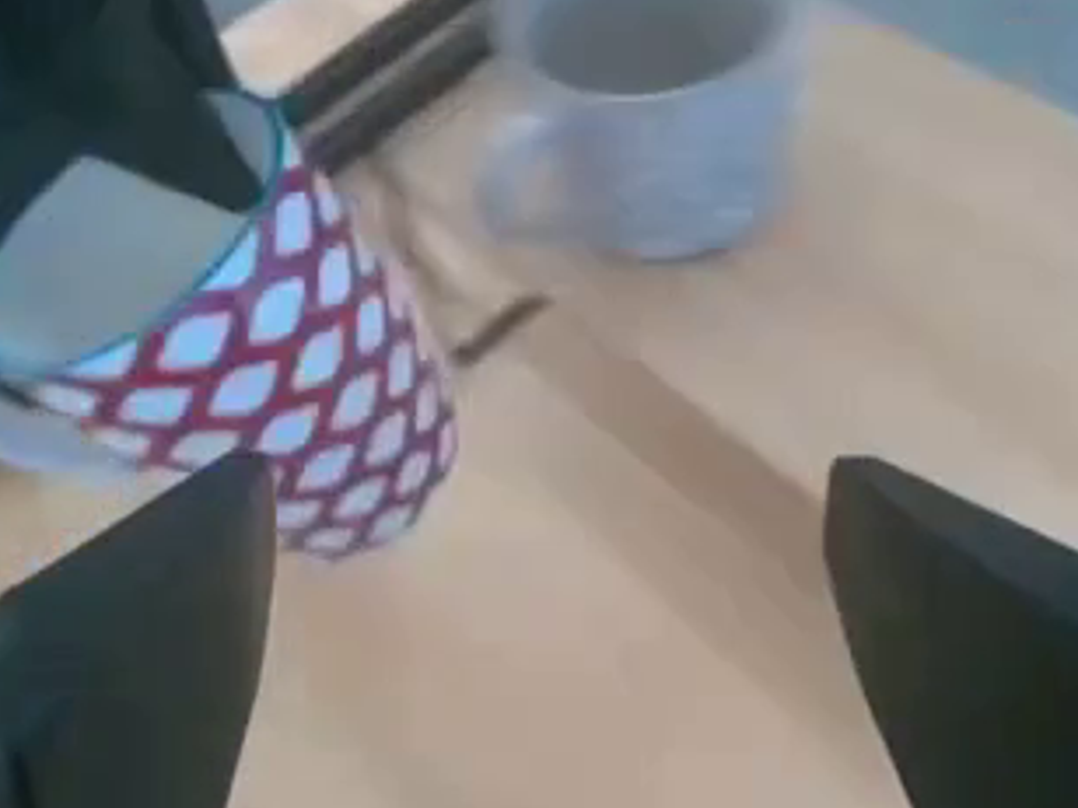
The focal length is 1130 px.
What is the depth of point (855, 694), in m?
0.448
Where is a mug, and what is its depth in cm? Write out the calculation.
Pixel: (656, 8)
Edges: (507, 69), (796, 97)
Span in the image = √((796 − 507)² + (97 − 69)²) = 290 px
True span ≈ 10.0 cm
Distance = focal length × true span ÷ span in the image = 1130 × 10.0 ÷ 290 = 39.0 cm
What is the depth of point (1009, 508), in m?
0.345
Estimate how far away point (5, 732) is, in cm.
5.5
